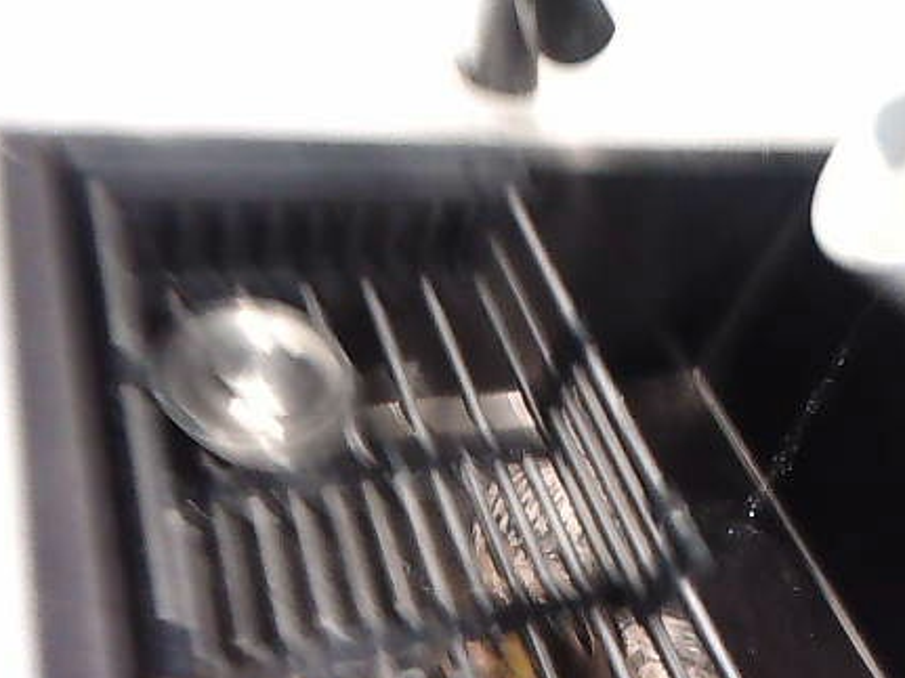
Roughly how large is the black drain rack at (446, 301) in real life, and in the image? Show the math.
Physical size ≈ 19.7 cm
Edge pixels: (127, 449), (603, 367)
Size in the image = √((603 - 127)² + (449 - 367)²) = 483 px
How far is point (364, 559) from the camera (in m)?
0.40
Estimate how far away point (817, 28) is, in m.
0.70
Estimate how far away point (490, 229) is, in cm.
50.3
